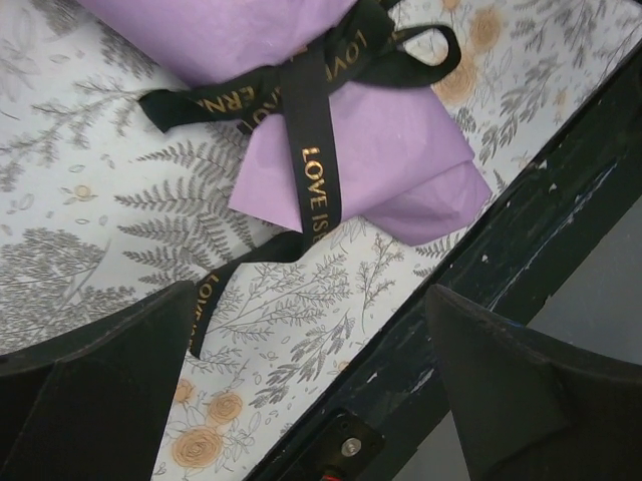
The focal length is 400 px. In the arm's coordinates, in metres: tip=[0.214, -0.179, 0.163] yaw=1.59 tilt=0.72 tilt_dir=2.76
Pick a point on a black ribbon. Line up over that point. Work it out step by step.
Black ribbon: at (357, 50)
Spot straight below the gripper: (247, 226)
Offset right in the picture: about 0.050 m
Offset up in the picture: about 0.104 m
Picture right, in the arm's axes = (cos(yaw), sin(yaw)) = (cos(1.59), sin(1.59)) = (-0.019, 1.000)
Picture up, in the arm's axes = (-sin(yaw), cos(yaw)) = (-1.000, -0.019)
Move = offset right * picture right + offset up * picture up = 0.050 * (-0.019, 1.000) + 0.104 * (-1.000, -0.019) = (-0.105, 0.048) m
New position = tip + move = (0.214, -0.179) + (-0.105, 0.048) = (0.109, -0.131) m
Length of the move = sqrt((-0.105)^2 + 0.048^2) = 0.115 m
Lined up to begin with (within 0.02 m)? 0.115 >= 0.02, so no
